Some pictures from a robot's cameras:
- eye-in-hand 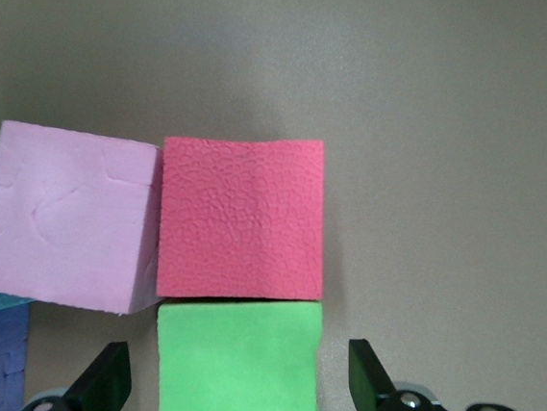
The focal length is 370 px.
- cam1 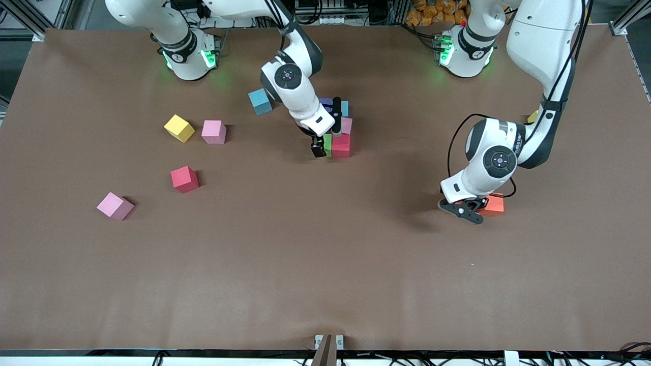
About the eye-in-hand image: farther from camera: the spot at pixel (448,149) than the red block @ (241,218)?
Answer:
Yes
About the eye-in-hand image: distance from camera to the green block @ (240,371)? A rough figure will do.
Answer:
13 centimeters
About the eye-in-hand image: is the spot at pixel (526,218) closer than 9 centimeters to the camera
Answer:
No
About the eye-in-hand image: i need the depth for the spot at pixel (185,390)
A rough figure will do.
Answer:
12 centimeters
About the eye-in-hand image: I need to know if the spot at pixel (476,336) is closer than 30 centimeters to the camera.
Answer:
Yes
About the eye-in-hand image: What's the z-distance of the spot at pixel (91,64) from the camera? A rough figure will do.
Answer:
20 centimeters
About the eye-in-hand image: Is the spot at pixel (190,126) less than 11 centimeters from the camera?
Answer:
No
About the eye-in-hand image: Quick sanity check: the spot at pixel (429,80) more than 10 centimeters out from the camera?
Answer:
Yes
